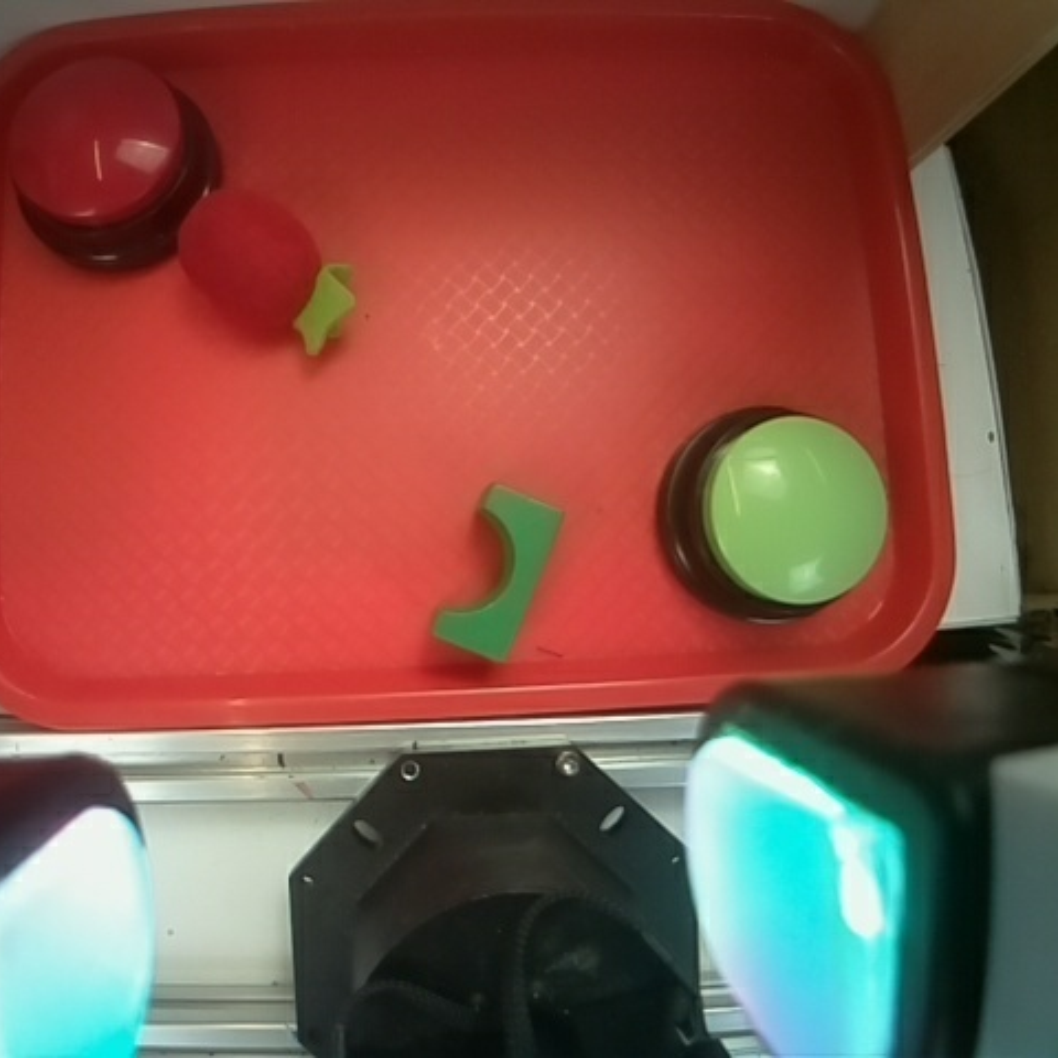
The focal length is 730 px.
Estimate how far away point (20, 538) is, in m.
0.300
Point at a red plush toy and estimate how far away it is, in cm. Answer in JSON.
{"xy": [247, 256], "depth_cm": 27.3}
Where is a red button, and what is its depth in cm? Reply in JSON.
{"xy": [91, 148], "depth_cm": 27.9}
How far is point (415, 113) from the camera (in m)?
0.315
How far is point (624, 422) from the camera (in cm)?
30.8
